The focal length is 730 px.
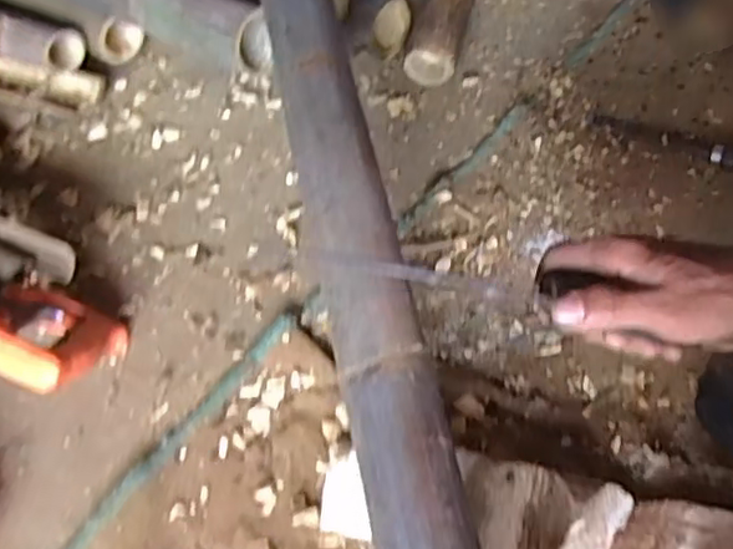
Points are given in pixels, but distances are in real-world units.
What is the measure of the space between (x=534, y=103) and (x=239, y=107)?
0.328m

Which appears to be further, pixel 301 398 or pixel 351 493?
pixel 301 398

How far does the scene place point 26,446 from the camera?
0.686 metres

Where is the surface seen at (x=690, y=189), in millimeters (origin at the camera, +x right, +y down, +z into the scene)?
(314, -81, 668)

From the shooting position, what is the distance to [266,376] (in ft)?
2.188

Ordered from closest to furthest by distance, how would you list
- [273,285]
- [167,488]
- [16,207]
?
[167,488] → [273,285] → [16,207]

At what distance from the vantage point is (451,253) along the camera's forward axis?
693mm

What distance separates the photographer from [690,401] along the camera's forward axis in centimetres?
58.1

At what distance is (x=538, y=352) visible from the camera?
63.2 cm

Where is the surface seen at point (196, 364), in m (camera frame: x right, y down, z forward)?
(-0.142, 0.072, 0.688)

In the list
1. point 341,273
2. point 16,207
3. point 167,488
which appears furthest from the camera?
point 16,207

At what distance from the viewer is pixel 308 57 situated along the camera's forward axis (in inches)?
24.23

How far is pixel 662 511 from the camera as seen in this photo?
53.1 cm

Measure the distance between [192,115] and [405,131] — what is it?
9.44 inches

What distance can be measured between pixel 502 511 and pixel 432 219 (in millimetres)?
281

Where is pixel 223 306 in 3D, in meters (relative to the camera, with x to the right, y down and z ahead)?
(-0.125, 0.025, 0.711)

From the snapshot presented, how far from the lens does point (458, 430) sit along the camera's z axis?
23.86 inches

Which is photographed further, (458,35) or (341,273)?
(458,35)

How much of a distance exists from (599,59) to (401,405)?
0.477 m

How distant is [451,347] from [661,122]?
32.4 centimetres

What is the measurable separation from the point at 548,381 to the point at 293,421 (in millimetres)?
213

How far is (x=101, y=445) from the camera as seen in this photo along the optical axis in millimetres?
675
